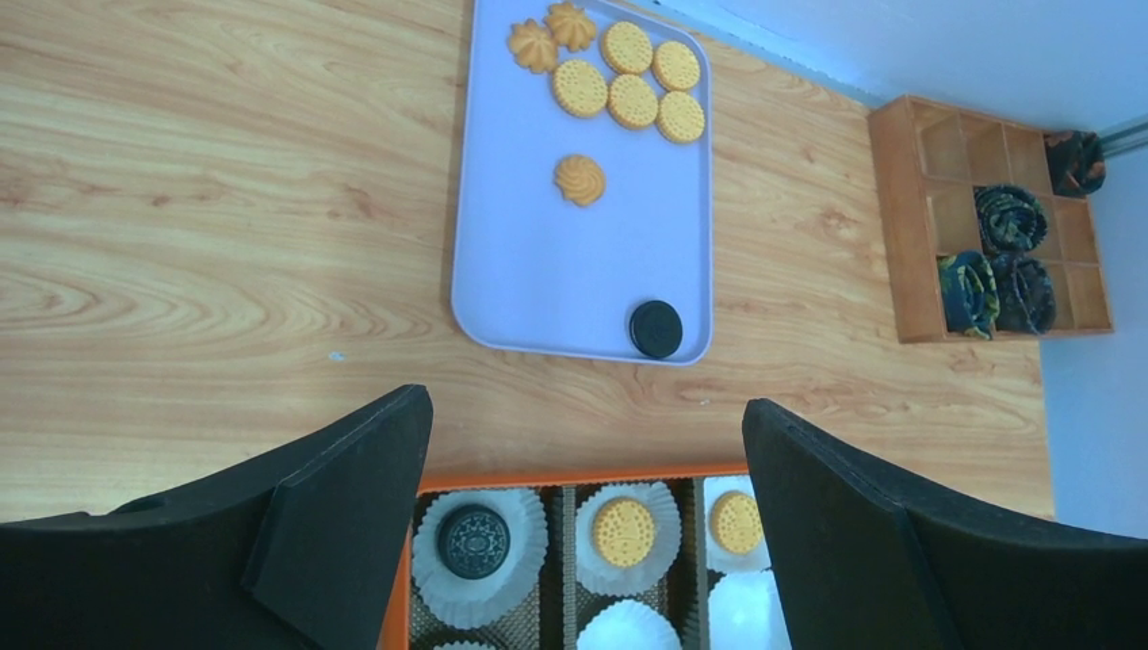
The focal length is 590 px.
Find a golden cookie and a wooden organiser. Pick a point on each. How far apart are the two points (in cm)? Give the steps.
Golden cookie: pixel (623, 520), depth ≈ 42.7 cm
Wooden organiser: pixel (951, 149), depth ≈ 65.3 cm
Offset across the image ≈ 51.6 cm
Depth offset = 65.3 - 42.7 = 22.6 cm
Distance = sqrt(offset across the image^2 + depth offset^2) = sqrt(51.6^2 + 22.6^2) = 56.3 cm
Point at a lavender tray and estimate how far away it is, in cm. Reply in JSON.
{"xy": [559, 263], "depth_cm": 45.2}
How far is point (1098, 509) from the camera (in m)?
0.719
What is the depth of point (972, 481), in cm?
63.6
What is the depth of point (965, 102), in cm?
67.9
